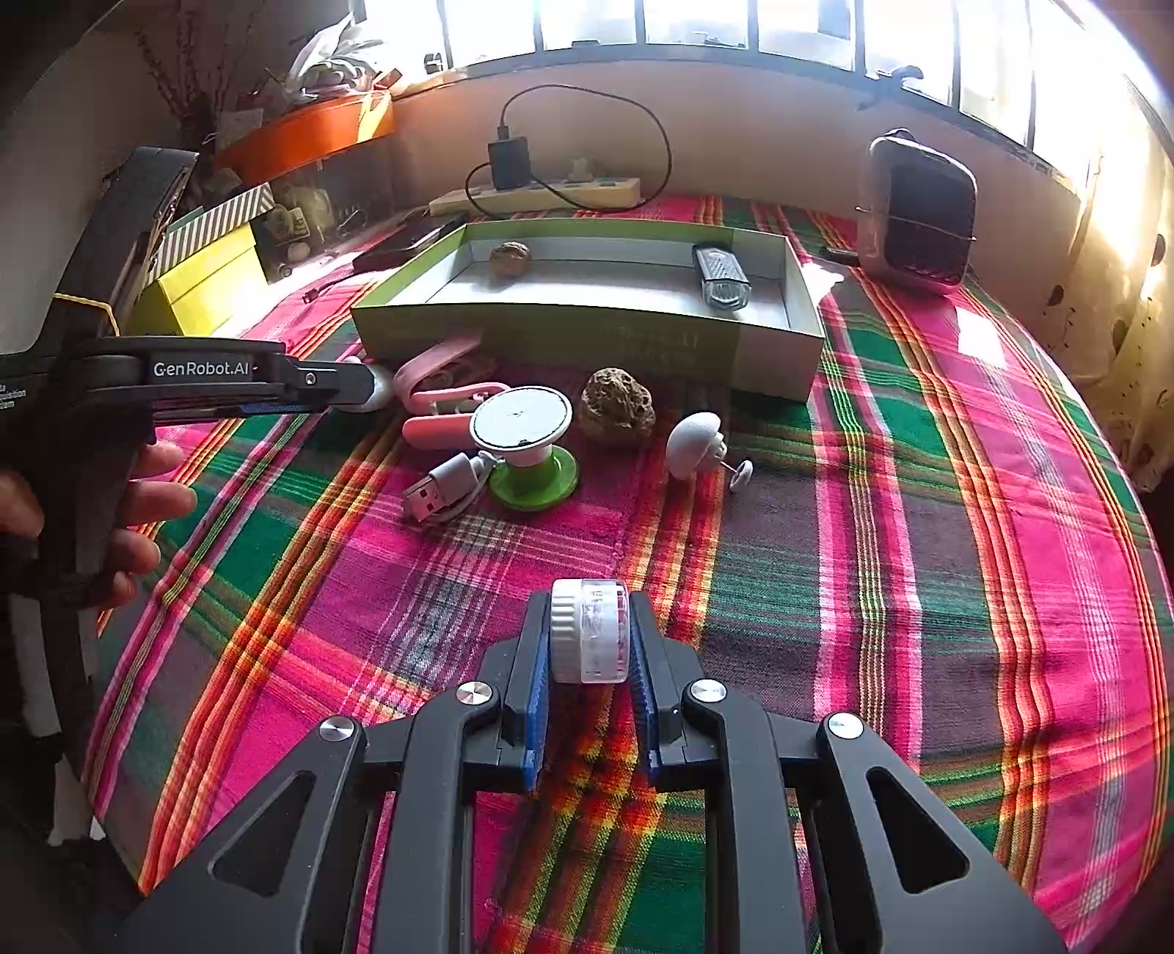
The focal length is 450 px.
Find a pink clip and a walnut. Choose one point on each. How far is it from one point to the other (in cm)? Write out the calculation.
Pink clip: pixel (434, 428), depth ≈ 17.0 cm
Walnut: pixel (617, 412), depth ≈ 15.7 cm
Gap in the image plane ≈ 7.1 cm
Depth gap = 17.0 − 15.7 = 1.3 cm
Distance = √(gap in the image plane² + depth gap²) = √(7.1² + 1.3²) = 7.2 cm
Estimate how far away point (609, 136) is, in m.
0.46
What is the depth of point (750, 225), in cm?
38.8
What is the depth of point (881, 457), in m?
0.16
